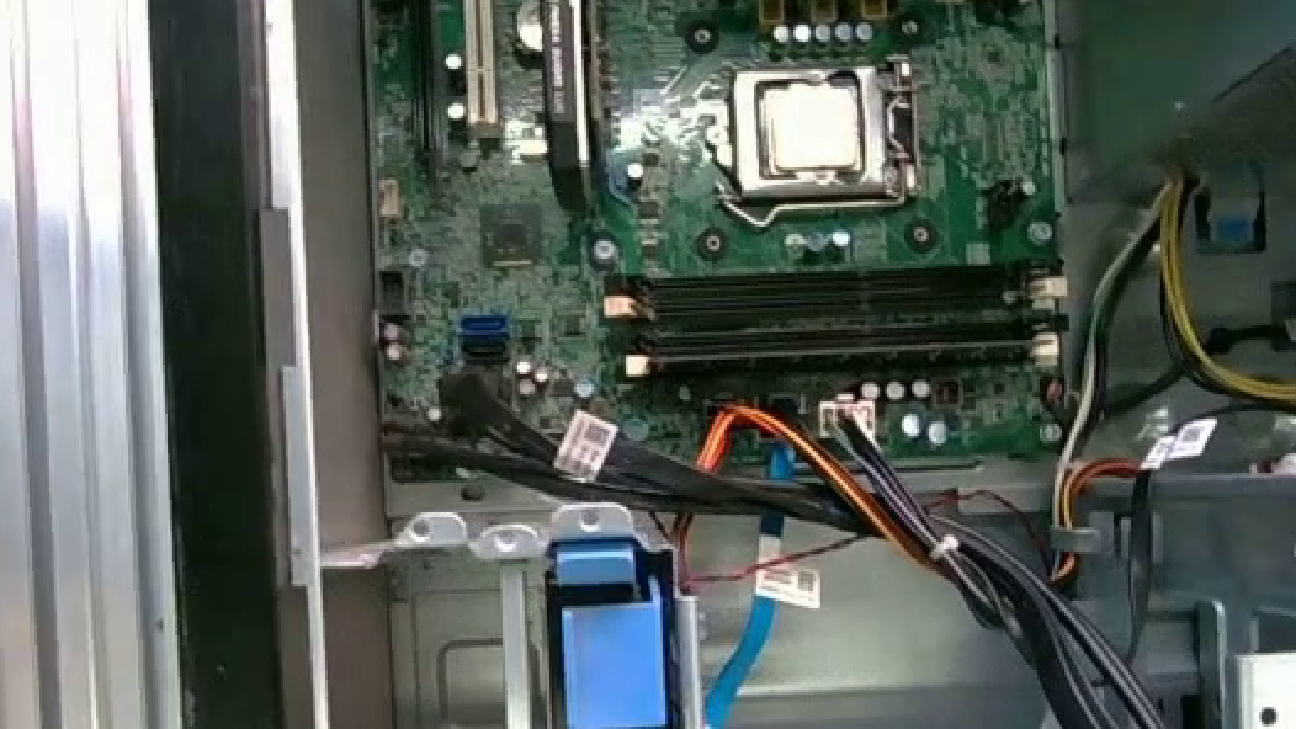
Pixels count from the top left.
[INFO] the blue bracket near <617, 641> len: 4 centimeters
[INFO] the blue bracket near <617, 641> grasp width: 2 centimeters
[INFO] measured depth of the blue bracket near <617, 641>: 21 centimeters
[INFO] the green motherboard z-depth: 35 centimeters
